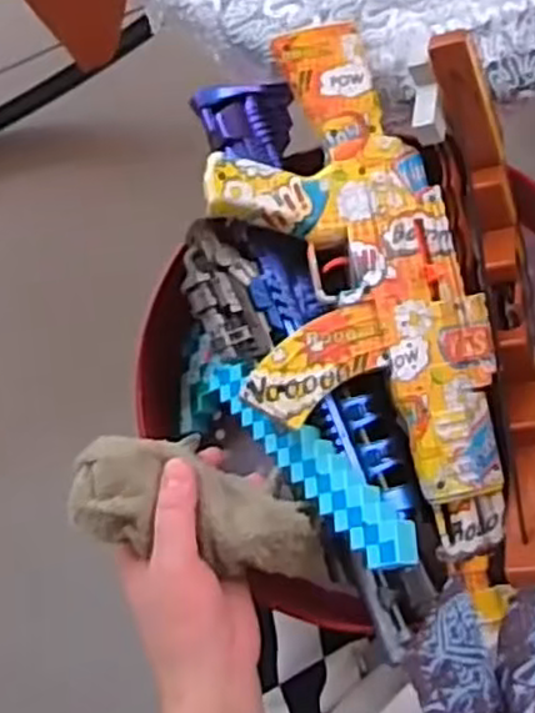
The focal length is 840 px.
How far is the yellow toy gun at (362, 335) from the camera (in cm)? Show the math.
Opposite edges: (354, 28), (449, 563)
Actual size ≈ 32.6 cm
Apparent size = √((449 - 354)² + (563 - 28)²) = 543 px
Distance from the camera = focal length × actual size / apparent size = 840 × 32.6 / 543 = 50.4 cm
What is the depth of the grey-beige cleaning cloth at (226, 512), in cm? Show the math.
Opposite edges: (70, 479), (320, 539)
Actual size ≈ 15.1 cm
Apparent size = √((320 - 70)² + (539 - 479)²) = 257 px
Distance from the camera = focal length × actual size / apparent size = 840 × 15.1 / 257 = 49.4 cm
